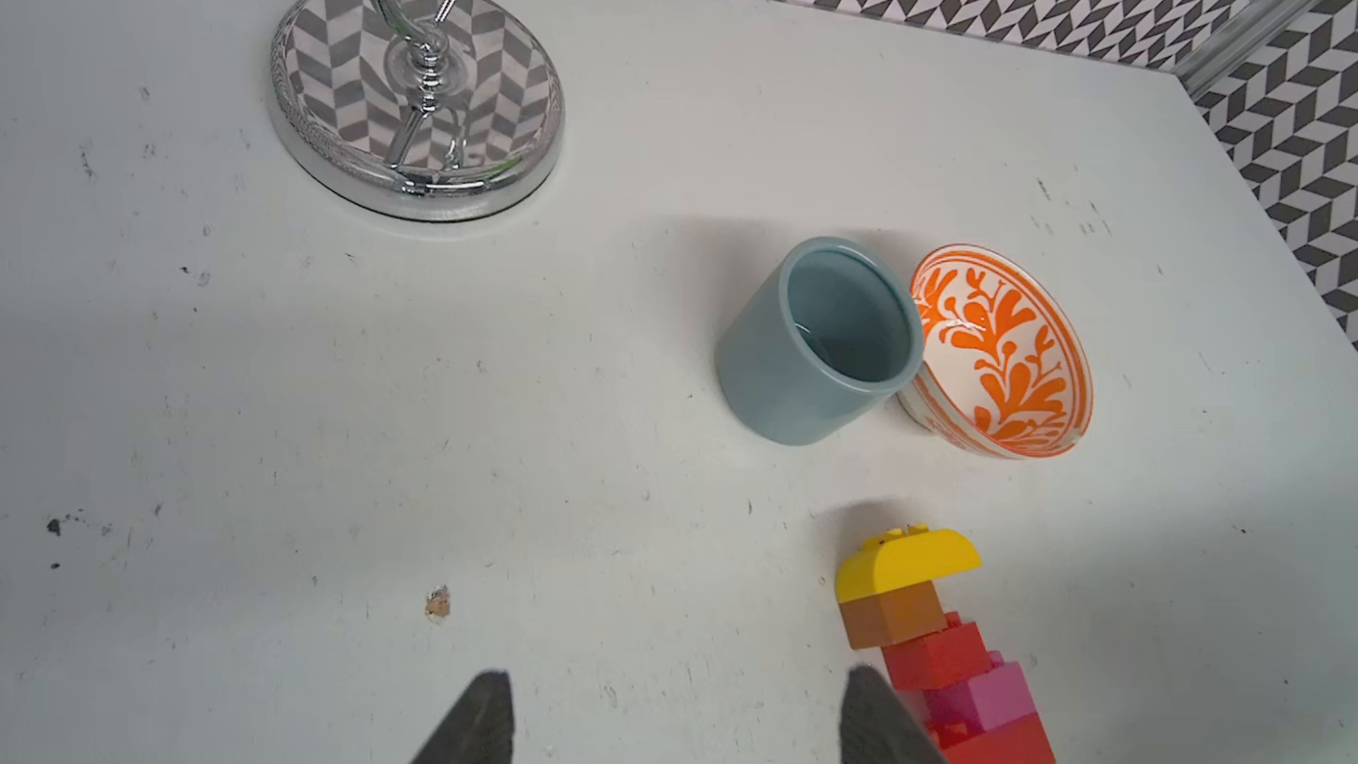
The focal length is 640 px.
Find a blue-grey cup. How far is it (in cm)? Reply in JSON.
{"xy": [796, 344], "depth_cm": 27.6}
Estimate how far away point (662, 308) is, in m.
0.35
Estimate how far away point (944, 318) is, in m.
0.38
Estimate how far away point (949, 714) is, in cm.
28.7
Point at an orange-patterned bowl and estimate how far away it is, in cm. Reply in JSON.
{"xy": [1002, 393], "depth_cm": 37.7}
